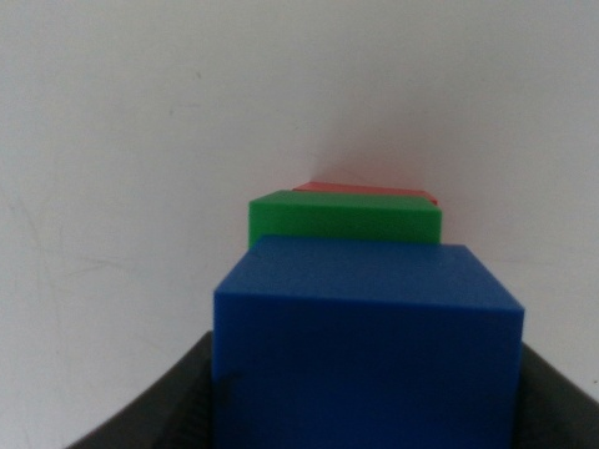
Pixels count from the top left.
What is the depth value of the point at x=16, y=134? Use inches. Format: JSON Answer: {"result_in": 9.8}
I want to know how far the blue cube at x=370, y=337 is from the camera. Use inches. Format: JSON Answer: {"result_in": 3.7}
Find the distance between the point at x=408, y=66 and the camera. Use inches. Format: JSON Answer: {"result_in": 8.9}
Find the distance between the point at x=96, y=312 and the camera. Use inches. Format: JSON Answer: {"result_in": 10.1}
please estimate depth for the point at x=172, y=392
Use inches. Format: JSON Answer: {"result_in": 3.5}
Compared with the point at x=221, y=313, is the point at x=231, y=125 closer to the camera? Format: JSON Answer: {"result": false}
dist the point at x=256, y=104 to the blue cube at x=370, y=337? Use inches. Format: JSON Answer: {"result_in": 6.4}
